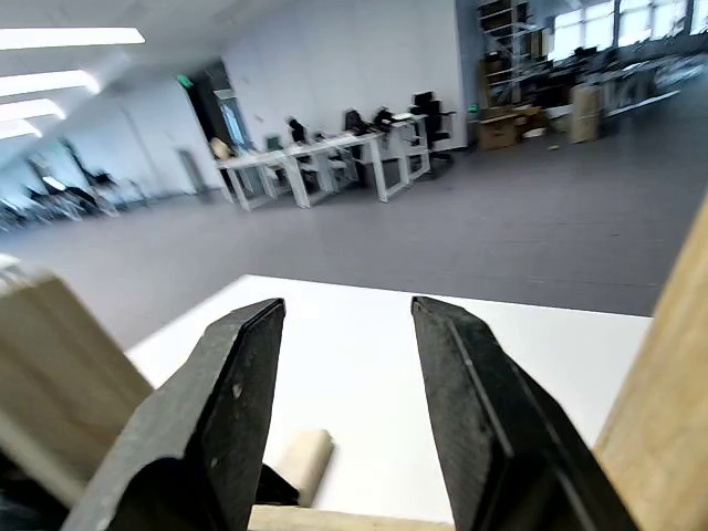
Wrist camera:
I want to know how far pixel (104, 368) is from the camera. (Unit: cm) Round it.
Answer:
11 cm
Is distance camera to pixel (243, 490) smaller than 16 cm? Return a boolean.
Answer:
true
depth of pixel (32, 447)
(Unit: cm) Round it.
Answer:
9 cm
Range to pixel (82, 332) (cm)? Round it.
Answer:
11 cm
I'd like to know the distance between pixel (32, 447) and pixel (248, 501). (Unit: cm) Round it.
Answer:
7 cm
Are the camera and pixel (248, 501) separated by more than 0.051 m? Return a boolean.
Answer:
true
